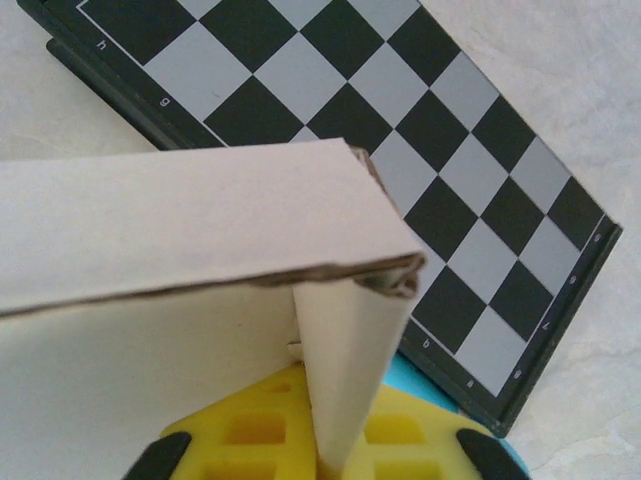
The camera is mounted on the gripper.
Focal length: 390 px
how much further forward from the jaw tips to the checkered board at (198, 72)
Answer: Approximately 157 mm
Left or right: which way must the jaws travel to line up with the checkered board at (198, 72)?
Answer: Left
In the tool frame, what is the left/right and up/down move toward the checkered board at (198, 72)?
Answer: Left 64 mm, up 61 mm
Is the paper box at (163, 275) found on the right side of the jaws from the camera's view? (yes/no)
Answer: No
